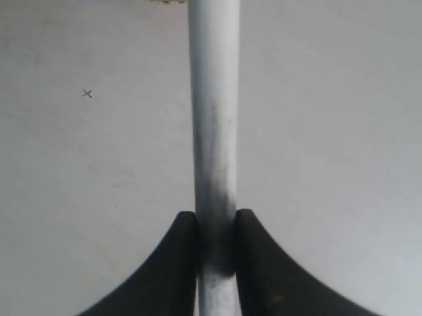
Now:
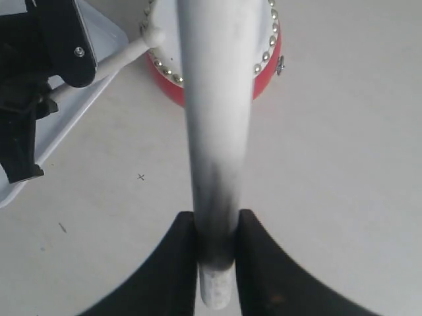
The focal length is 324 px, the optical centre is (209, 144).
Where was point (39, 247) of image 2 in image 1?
out of view
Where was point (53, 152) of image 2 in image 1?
out of view
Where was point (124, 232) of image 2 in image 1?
[74, 163]
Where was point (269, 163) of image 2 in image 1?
[255, 66]
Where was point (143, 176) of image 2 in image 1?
[90, 93]
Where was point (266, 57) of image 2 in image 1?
out of view
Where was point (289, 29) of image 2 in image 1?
out of view
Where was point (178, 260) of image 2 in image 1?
on the gripper
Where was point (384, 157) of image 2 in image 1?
[404, 50]
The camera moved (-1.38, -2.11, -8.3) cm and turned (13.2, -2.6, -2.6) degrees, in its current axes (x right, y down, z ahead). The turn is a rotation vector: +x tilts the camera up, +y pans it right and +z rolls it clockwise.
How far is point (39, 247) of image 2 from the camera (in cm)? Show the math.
Match in image 1: out of view, so can't triangulate
Estimated depth ≈ 37.0 cm
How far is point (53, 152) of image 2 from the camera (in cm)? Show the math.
Match in image 1: out of view, so can't triangulate
Estimated depth ≈ 38.2 cm
